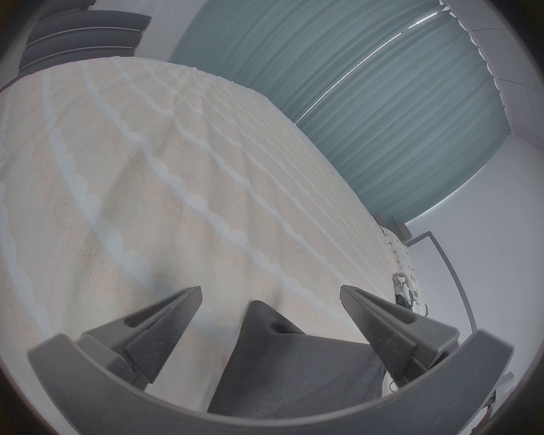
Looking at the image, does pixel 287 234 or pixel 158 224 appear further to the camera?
pixel 287 234

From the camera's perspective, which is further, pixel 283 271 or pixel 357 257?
pixel 357 257

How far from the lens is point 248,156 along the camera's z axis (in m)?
0.25

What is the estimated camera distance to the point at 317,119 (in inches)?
46.11

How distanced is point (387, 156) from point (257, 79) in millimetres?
1409

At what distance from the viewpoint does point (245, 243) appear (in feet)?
0.50

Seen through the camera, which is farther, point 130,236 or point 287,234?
point 287,234

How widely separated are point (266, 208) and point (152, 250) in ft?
0.48

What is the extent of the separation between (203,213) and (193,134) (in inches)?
5.05

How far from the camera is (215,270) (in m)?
0.12

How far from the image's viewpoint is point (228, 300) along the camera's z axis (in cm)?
11.0

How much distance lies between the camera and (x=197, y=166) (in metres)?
0.16

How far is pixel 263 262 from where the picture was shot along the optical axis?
0.15 m

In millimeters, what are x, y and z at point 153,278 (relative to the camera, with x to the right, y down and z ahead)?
(-79, 41, 81)

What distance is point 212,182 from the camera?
0.16 m

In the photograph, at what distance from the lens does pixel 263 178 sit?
24.4cm

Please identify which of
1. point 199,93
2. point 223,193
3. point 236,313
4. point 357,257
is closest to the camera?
point 236,313

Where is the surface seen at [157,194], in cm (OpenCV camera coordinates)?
(-9.9, -2.0, 11.0)

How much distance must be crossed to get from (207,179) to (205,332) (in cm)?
14.6

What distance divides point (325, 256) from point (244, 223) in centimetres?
16.5

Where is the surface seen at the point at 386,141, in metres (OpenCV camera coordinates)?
(1.067, -0.699, 1.095)

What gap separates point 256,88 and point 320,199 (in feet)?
4.47

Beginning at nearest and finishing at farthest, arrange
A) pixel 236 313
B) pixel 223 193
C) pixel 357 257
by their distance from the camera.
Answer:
1. pixel 236 313
2. pixel 223 193
3. pixel 357 257
